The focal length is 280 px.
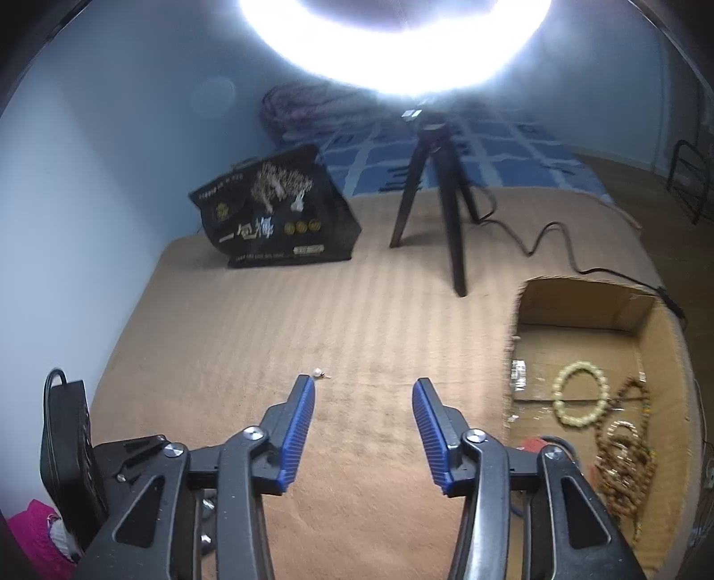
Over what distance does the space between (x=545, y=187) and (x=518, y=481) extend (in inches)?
18.85

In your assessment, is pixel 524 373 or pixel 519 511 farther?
pixel 524 373

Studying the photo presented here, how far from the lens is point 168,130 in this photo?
48.5cm

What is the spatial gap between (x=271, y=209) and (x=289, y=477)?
34.6 cm

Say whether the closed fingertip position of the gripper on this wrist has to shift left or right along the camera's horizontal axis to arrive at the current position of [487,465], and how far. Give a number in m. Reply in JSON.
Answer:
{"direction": "right", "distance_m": 0.035}

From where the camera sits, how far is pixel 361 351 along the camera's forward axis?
0.274 m

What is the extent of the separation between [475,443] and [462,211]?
14.60 inches

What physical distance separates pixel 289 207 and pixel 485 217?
0.889 ft

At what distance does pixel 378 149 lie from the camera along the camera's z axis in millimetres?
628

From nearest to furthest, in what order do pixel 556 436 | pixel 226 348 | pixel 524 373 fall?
1. pixel 556 436
2. pixel 524 373
3. pixel 226 348

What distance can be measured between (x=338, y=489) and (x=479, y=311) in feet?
0.711

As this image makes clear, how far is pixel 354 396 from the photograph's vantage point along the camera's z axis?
245mm

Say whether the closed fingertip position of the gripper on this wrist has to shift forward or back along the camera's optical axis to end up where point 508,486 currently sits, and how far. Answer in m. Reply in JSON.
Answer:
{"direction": "back", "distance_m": 0.077}

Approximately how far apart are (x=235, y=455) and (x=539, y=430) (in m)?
0.218

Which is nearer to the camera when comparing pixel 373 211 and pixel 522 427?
pixel 522 427

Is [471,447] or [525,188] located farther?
[525,188]

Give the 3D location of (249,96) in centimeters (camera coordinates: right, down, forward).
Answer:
(-41.5, -80.7, 74.2)

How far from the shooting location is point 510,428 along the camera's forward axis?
18.2 cm

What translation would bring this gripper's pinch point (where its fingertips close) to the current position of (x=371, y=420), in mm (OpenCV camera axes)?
(10, 60, 98)

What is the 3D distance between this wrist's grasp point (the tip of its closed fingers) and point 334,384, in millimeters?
136

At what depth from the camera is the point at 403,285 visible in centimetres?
31.1

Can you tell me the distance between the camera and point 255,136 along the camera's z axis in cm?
83.1

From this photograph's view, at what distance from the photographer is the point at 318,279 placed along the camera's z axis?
35.6 cm

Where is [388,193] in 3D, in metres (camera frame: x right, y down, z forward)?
(0.050, -0.199, 0.439)

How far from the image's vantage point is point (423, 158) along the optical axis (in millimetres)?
242

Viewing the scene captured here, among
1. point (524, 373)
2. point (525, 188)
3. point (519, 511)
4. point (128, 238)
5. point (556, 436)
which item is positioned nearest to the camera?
point (519, 511)

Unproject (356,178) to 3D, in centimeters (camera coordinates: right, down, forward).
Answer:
(-0.6, -28.0, 53.9)
